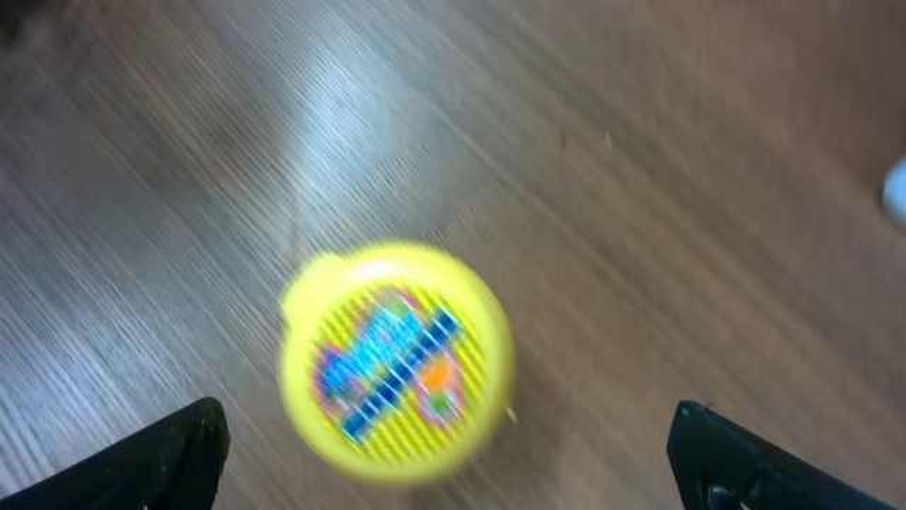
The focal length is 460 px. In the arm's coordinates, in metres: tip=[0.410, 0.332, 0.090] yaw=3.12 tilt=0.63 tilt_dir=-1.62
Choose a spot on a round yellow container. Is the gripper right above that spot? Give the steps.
Round yellow container: at (398, 366)
Going straight down, the gripper lands at: (447, 420)
Error right in the picture ≈ -0.010 m
Error up in the picture ≈ 0.012 m
Picture right, in the arm's axes = (cos(yaw), sin(yaw)) = (cos(3.12), sin(3.12)) = (-1.000, 0.022)
Picture up, in the arm's axes = (-sin(yaw), cos(yaw)) = (-0.022, -1.000)
Move = error right × picture right + error up × picture up = -0.010 × (-1.000, 0.022) + 0.012 × (-0.022, -1.000) = (0.010, -0.012) m
Target = tip + move = (0.410, 0.332) + (0.010, -0.012) = (0.420, 0.320) m
Length of the move = √(0.010² + (-0.012)²) = 0.016 m
Lined up (within 0.02 m)? 0.016 < 0.02, so yes
